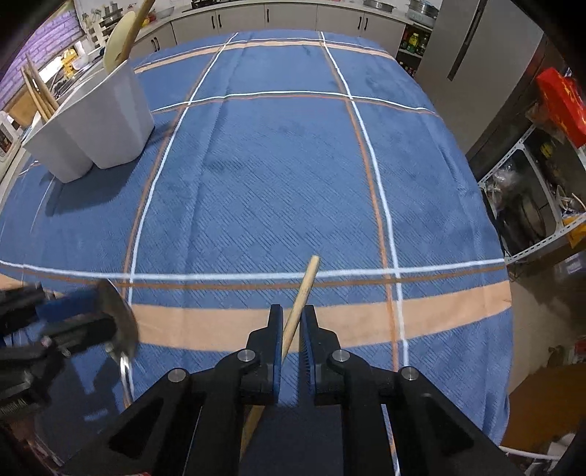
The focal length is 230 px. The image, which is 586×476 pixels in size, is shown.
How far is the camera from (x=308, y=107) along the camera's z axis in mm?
191

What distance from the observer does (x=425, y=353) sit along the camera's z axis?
0.118 m

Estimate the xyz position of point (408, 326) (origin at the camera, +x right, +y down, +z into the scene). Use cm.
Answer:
(7.7, 4.7, 12.5)

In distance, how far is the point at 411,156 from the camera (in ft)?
0.568

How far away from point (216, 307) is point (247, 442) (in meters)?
0.089

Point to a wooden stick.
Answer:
(299, 311)

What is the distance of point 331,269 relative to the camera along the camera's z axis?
13.7 cm

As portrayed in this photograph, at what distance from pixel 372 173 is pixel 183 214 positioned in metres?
0.148

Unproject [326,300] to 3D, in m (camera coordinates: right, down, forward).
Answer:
(0.022, 0.028, 0.131)

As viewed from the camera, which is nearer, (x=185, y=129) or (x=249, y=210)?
(x=249, y=210)

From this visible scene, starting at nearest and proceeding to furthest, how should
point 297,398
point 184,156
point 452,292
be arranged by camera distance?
point 297,398 < point 452,292 < point 184,156

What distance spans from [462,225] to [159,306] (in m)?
0.241

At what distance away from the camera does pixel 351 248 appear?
142 millimetres

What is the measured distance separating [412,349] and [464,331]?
5.1 centimetres

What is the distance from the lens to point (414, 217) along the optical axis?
15.1 cm

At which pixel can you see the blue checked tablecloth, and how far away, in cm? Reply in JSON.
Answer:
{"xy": [275, 165], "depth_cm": 16.3}

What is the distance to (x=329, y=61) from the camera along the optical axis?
238 mm

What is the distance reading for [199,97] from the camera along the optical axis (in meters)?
0.200

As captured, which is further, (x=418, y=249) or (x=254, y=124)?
(x=254, y=124)

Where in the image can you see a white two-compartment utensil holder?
[95,125]
